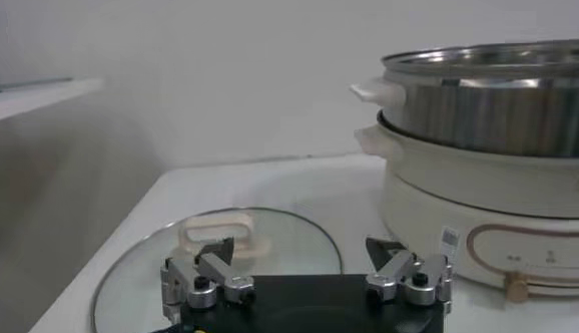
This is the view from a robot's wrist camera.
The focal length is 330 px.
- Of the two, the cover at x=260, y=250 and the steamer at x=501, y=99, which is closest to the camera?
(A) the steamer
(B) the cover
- A
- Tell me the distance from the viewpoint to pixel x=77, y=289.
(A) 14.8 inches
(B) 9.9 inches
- A
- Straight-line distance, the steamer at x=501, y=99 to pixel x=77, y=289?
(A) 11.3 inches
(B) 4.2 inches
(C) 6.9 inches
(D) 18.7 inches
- D
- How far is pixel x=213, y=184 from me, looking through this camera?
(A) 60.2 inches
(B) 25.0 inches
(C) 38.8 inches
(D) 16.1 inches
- B
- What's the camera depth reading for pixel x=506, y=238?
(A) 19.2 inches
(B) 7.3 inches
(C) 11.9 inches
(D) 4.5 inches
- C
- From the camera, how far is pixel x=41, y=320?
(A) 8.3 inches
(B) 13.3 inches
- B
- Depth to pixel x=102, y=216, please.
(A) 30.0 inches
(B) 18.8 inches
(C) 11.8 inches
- A
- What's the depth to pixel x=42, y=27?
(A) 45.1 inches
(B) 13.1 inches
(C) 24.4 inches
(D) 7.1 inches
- C
